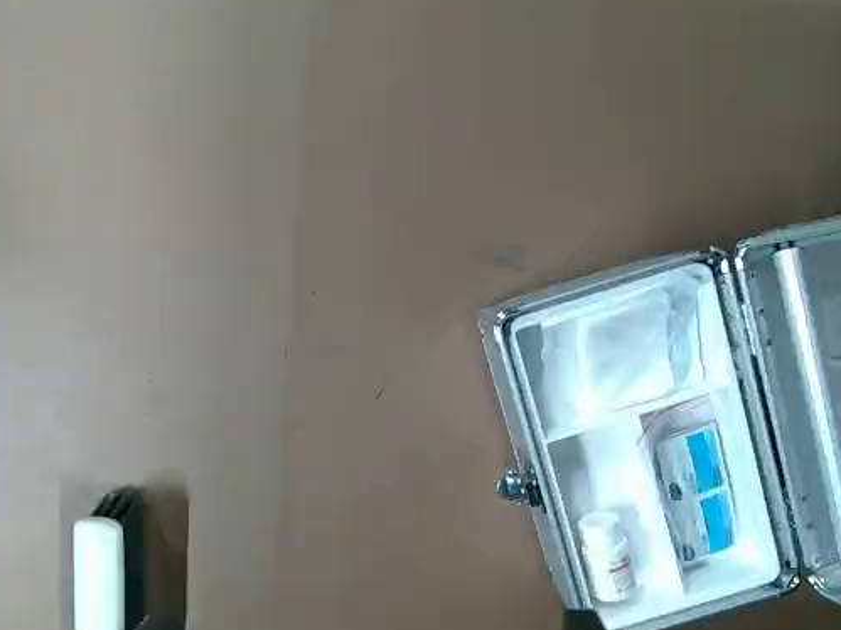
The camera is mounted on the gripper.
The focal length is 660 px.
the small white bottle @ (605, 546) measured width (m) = 0.031
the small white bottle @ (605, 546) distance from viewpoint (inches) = 18.2
